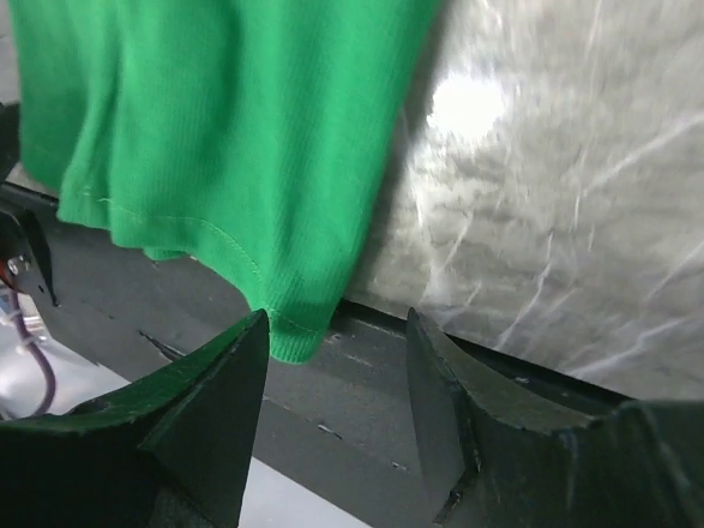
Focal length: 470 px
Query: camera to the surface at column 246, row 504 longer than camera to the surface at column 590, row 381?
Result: Yes
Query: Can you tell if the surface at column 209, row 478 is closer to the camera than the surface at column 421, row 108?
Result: Yes
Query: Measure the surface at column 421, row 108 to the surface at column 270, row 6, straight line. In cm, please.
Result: 4.6
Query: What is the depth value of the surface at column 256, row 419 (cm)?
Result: 13.1
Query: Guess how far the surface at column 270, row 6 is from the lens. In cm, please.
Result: 11.7
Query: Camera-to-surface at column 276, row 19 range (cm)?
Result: 11.7
